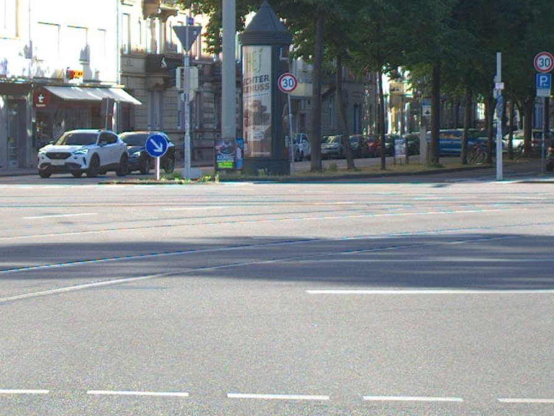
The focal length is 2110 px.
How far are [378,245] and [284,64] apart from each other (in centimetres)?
4263

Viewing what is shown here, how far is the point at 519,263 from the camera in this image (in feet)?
65.9

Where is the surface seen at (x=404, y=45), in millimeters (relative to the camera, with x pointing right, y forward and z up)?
(4806, 79757, 6073)

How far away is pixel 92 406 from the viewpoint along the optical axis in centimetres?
1048

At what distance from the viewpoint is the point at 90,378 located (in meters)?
11.7

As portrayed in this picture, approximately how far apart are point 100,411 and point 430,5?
59.8 meters

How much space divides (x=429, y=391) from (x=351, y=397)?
52 centimetres

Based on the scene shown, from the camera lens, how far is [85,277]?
1819 centimetres

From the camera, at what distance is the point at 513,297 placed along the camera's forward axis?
55.2ft

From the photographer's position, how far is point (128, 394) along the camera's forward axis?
36.1 feet

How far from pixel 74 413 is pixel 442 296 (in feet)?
23.5

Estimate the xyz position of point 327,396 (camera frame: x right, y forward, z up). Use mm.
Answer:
(266, 11066, -978)

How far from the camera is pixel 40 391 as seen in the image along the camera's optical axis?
1096cm

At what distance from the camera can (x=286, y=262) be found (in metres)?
19.9

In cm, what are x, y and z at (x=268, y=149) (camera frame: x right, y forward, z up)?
(-26, 6526, 180)

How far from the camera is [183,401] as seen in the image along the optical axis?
1080 cm
